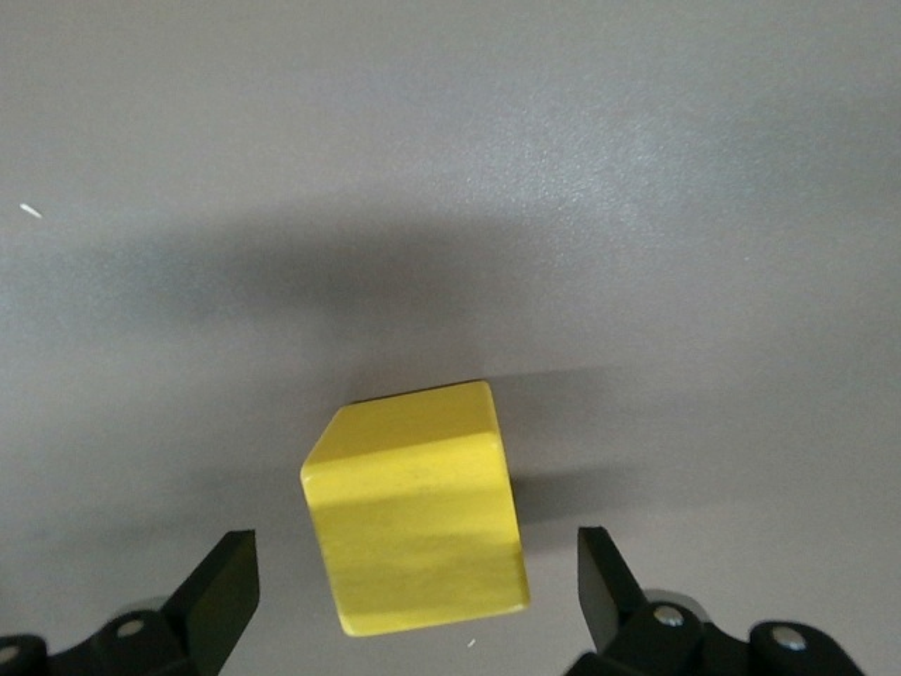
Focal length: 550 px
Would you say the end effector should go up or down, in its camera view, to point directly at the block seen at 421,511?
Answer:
That's a move up.
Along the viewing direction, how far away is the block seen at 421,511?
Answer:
Maybe 13.6 cm.
